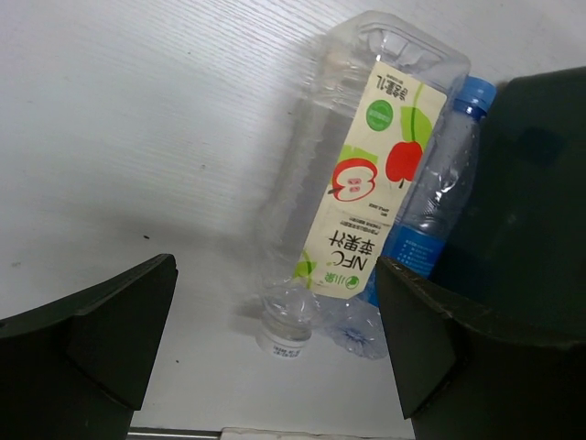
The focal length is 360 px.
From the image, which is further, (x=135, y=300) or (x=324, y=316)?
(x=324, y=316)

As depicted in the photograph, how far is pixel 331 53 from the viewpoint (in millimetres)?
245

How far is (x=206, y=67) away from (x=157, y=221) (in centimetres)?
11.4

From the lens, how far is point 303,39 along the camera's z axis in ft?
0.831

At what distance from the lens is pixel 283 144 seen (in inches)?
10.72

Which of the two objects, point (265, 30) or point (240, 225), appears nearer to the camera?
point (265, 30)

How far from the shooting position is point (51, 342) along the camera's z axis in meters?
0.073

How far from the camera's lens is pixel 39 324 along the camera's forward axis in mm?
77

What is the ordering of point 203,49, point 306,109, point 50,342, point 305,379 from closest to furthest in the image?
point 50,342 → point 203,49 → point 306,109 → point 305,379

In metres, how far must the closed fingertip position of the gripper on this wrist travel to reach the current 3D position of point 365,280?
0.101

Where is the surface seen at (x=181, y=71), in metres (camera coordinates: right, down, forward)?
(-0.070, -0.101, 0.238)

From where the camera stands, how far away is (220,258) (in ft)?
0.939

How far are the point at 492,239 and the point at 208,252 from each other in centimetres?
22.0

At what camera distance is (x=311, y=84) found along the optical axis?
0.264 meters

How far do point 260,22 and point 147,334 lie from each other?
214 millimetres

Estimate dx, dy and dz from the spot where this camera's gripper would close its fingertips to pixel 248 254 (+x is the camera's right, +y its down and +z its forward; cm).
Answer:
(-2.5, 0.8, 14.3)

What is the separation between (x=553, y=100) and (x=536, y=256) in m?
0.115

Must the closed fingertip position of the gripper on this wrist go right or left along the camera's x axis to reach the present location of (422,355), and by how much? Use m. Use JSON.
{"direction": "right", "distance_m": 0.043}

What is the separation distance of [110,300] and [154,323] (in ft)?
0.116

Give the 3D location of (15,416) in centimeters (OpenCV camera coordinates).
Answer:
(-5.1, 3.6, 6.7)

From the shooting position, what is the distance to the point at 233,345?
1.031 feet

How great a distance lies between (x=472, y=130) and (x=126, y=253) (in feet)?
0.882

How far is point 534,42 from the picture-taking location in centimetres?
30.6

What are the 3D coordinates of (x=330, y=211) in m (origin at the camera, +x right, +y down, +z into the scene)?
(0.026, -0.007, 0.209)

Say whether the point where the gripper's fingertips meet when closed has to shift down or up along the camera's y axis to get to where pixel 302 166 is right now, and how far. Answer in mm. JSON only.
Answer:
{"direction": "up", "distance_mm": 51}

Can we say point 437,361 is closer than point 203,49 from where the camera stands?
Yes

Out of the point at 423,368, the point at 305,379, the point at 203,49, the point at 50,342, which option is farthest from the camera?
the point at 305,379
